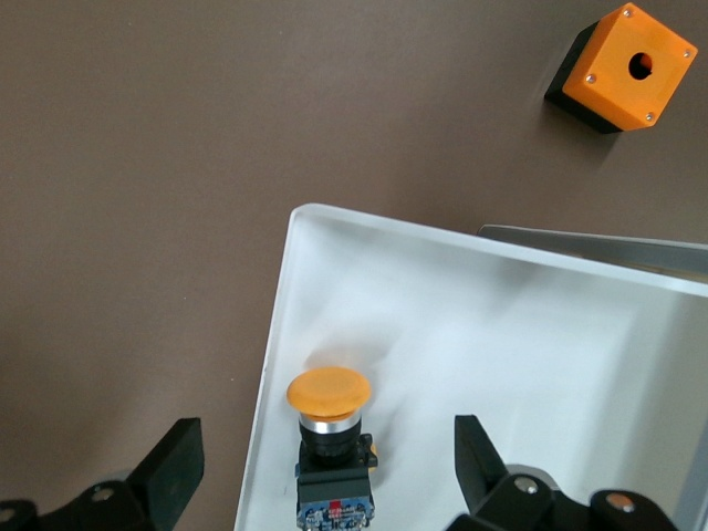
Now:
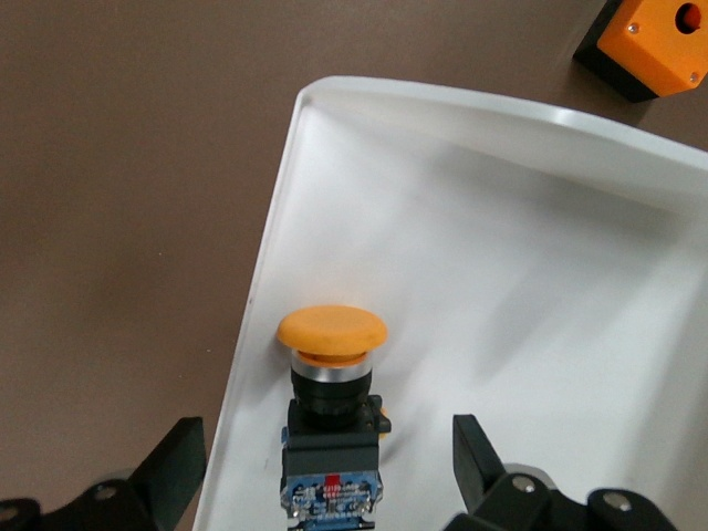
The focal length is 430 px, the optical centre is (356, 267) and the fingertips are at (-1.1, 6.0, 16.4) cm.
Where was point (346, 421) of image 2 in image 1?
[343, 459]
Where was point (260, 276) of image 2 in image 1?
[271, 350]
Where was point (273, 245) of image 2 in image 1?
[280, 328]
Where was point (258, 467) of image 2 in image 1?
[279, 493]
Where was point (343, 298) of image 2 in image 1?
[337, 360]
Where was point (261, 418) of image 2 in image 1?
[279, 456]
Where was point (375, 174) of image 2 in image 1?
[358, 264]
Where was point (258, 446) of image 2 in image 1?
[278, 478]
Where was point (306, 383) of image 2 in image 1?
[311, 434]
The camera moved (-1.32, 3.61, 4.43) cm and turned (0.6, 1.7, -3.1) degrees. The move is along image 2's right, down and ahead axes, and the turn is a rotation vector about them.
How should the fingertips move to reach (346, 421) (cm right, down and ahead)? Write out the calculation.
Match in image 1: (343, 459)
Lens distortion: small
With the camera's turn undone = (343, 459) rotated by (-0.6, -1.7, 3.1) degrees = (320, 463)
Shift in y = 463 - 421 = 42 px
Pixels from centre = 463 - 267 = 196 px
Depth = (focal length * move down - pixels from centre * move ahead) / shift = (430 * 3.61 - 196 * 4.43) / 42 = (1552.3 - 868.28) / 42 = 684.02 / 42 = 16.3 cm
Right of the camera = (x - centre x) * depth / focal length = (346 - 356) * 16.3 / 430 = -0.4 cm
Down from the camera = (y - centre y) * depth / focal length = (421 - 267) * 16.3 / 430 = 5.8 cm
Offset = (right, down, depth) - fingertips = (-0.4, 5.8, 16.3) - (-1.1, 6.0, 16.4) = (0.7, -0.2, -0.1) cm
Between the fingers? yes
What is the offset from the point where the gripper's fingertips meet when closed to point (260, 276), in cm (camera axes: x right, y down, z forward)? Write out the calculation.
Match in image 1: (271, 350)
Lens distortion: small
With the camera's turn undone = (271, 350) rotated by (-0.6, -1.7, 3.1) degrees = (253, 350)
Shift in y = 350 - 276 = 74 px
Pixels from centre = 350 - 267 = 83 px
Depth = (focal length * move down - pixels from centre * move ahead) / shift = (430 * 3.61 - 83 * 4.43) / 74 = (1552.3 - 367.69) / 74 = 1184.61 / 74 = 16.0 cm
Right of the camera = (x - centre x) * depth / focal length = (260 - 356) * 16.0 / 430 = -3.6 cm
Down from the camera = (y - centre y) * depth / focal length = (276 - 267) * 16.0 / 430 = 0.3 cm
Offset = (right, down, depth) - fingertips = (-3.6, 0.3, 16.0) - (-1.1, 6.0, 16.4) = (-2.5, -5.7, -0.4) cm
Between the fingers? no
